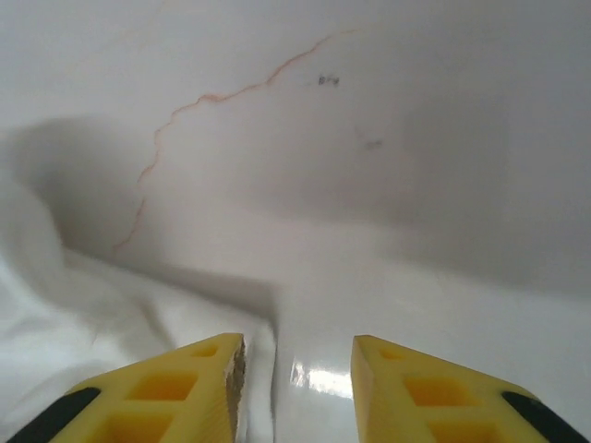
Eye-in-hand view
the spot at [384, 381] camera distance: 67 mm.
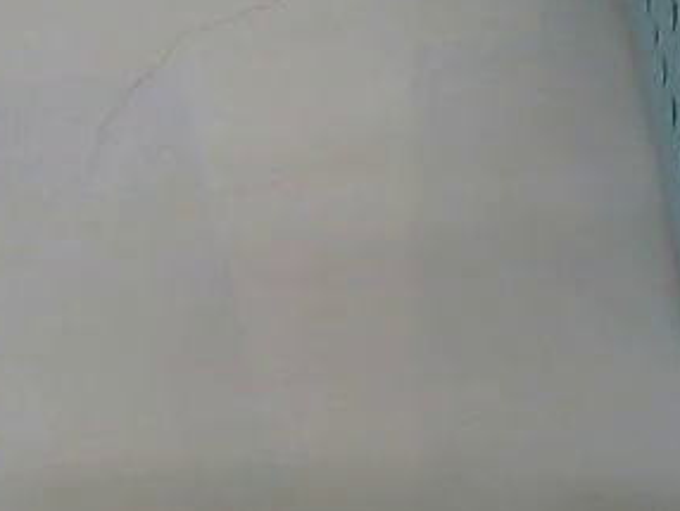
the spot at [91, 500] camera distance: 183 mm.
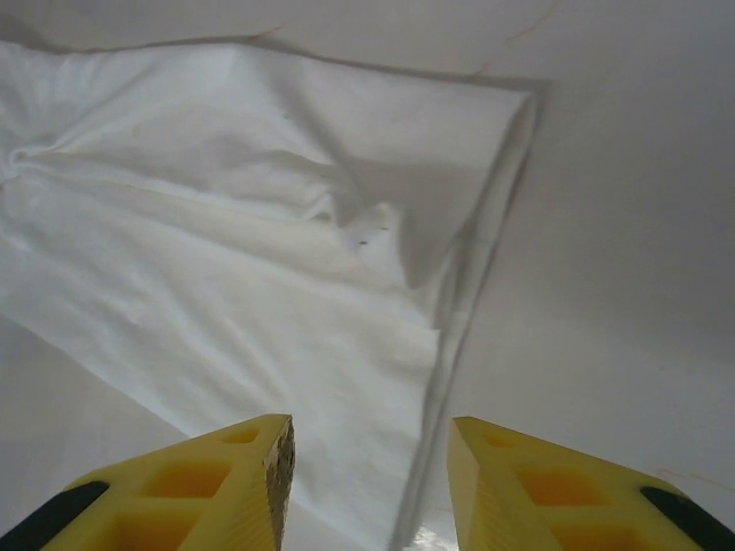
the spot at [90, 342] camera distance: 296 mm.
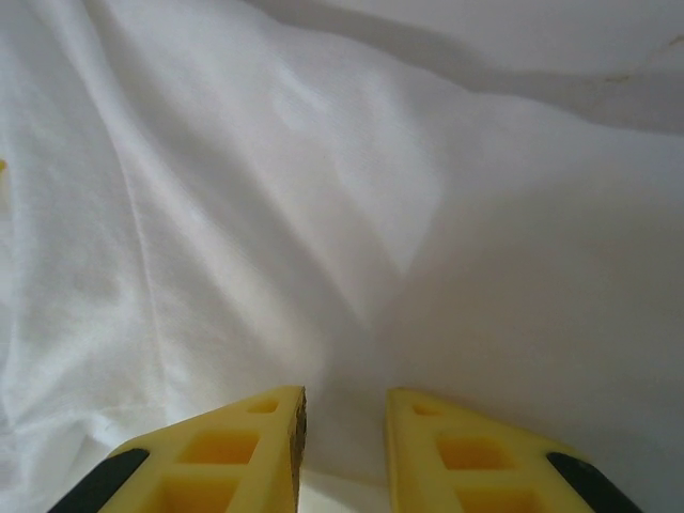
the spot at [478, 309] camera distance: 81 mm.
